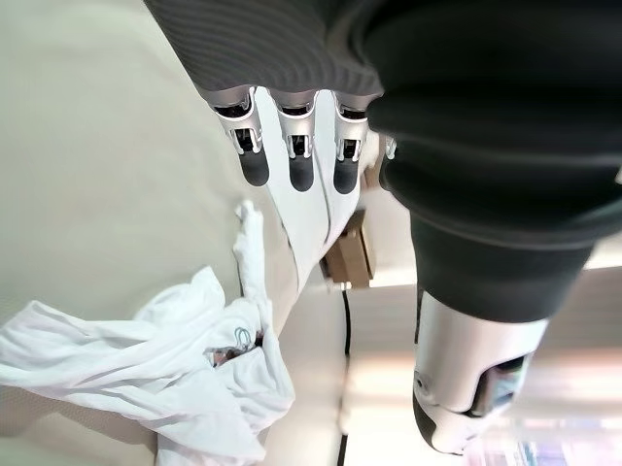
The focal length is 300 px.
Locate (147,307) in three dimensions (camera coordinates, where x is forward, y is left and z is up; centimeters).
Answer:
(33.8, 19.6, -6.5)

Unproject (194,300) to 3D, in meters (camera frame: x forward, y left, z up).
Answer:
(0.381, 0.160, -0.065)

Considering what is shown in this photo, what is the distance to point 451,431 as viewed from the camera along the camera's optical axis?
7.5 centimetres

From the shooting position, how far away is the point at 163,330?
1.077ft

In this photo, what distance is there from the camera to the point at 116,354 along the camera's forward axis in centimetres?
28.8

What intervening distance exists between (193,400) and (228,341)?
0.080m

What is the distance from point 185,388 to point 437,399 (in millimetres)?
337

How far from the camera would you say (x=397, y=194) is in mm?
63

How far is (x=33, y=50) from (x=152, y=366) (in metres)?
0.314

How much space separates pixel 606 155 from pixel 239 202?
516 mm

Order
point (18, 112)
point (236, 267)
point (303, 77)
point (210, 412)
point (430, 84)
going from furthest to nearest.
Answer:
point (236, 267) → point (210, 412) → point (18, 112) → point (303, 77) → point (430, 84)

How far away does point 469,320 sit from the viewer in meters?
0.059

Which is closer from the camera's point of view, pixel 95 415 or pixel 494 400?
pixel 494 400

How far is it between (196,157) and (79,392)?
0.312 m

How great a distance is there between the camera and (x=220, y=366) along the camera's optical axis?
1.265ft

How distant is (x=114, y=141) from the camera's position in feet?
1.079

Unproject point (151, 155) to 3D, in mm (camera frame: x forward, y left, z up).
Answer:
(369, 208, 113)

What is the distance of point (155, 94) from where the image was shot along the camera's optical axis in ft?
1.253

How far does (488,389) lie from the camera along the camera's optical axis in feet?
0.217

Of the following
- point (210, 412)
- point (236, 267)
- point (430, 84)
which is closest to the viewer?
point (430, 84)

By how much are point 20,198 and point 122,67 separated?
189 millimetres

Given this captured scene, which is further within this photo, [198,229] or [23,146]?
[198,229]

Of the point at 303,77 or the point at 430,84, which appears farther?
the point at 303,77
